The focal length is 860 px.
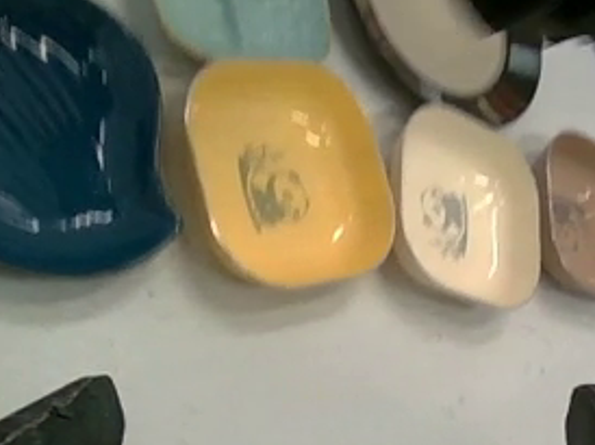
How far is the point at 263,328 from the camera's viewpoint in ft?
1.71

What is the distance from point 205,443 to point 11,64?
227mm

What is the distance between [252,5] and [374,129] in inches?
4.86

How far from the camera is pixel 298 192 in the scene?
56.9 centimetres

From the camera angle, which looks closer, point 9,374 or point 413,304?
point 9,374

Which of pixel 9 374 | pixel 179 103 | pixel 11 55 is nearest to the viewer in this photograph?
pixel 9 374

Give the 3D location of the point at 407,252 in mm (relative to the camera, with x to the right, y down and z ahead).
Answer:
(78, 22, 597)

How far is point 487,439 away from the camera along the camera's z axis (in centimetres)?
60.8

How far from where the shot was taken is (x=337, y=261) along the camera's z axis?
560 millimetres

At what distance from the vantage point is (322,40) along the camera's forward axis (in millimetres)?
595

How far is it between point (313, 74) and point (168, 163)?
11.8 centimetres

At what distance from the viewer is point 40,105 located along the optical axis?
46.3 cm

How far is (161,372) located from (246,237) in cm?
10.3

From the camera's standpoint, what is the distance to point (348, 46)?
25.06 inches

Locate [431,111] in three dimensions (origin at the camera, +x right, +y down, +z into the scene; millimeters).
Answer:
(99, -81, 633)

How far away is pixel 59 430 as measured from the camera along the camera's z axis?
125mm

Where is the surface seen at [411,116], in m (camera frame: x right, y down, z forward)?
(0.084, -0.077, 0.625)

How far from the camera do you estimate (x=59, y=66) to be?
1.558 feet

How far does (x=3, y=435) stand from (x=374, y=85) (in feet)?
1.81

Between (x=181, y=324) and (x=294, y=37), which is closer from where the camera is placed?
(x=181, y=324)

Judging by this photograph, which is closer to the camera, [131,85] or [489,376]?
[131,85]

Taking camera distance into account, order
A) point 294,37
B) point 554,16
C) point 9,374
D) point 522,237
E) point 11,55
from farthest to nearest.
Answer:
point 522,237
point 294,37
point 11,55
point 9,374
point 554,16

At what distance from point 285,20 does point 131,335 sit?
0.807ft
